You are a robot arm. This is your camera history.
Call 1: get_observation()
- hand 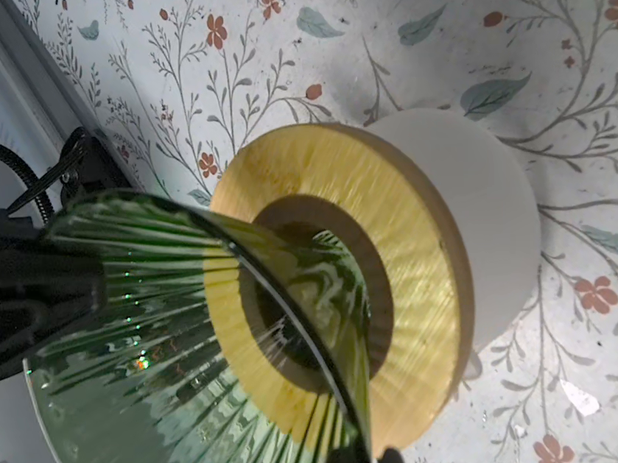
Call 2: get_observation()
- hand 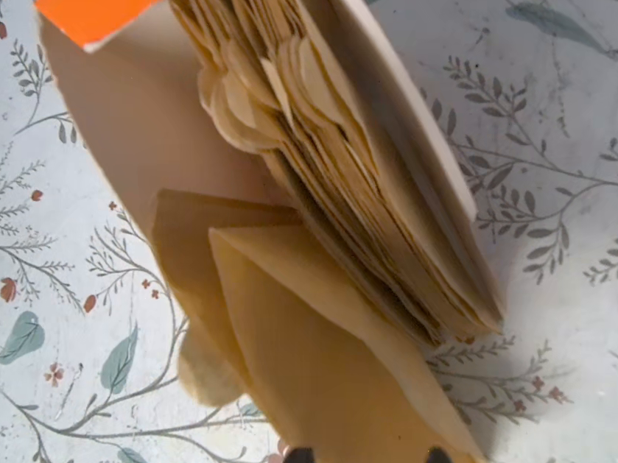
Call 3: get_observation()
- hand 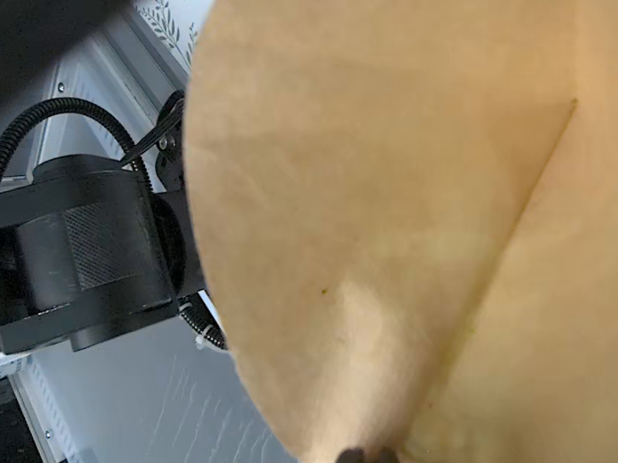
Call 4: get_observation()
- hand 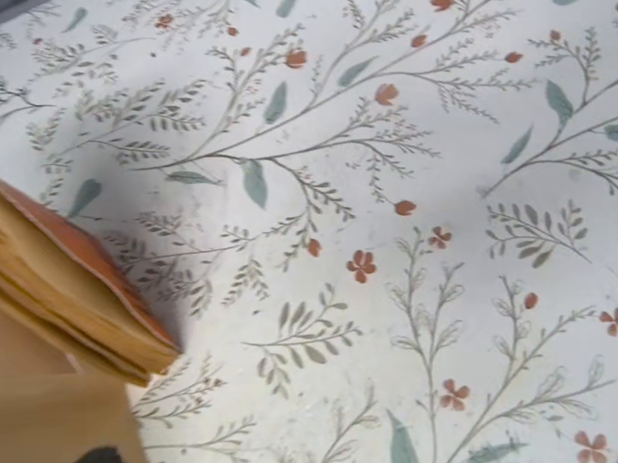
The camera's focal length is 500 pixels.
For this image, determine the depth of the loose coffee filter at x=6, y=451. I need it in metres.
The depth is 0.233m.
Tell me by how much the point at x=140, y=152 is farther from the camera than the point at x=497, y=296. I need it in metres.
0.117m, approximately.
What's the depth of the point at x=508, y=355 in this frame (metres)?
The camera is 0.237m from the point at x=508, y=355.
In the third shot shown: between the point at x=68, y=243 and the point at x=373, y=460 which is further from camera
The more distant is the point at x=68, y=243.
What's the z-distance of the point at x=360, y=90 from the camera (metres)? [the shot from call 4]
Looks like 0.316m.
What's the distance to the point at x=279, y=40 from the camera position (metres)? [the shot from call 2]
Roughly 0.107m.
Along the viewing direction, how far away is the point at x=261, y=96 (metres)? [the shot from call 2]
Roughly 0.107m.
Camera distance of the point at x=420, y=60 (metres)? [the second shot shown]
Looks like 0.192m.
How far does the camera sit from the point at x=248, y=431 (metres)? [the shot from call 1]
It's about 0.158m away.
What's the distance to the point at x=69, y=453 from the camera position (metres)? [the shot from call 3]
Maybe 0.653m.
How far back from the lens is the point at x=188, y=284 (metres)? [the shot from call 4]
About 0.314m from the camera.
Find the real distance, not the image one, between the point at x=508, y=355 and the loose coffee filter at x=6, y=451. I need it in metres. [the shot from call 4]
Looks like 0.225m.
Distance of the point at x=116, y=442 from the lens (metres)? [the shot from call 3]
0.558m from the camera.
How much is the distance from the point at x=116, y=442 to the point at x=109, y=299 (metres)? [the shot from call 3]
They're about 0.373m apart.
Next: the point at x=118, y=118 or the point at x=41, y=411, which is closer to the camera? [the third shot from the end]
The point at x=118, y=118, it seems.
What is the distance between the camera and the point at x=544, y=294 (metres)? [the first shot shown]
About 0.204m from the camera.
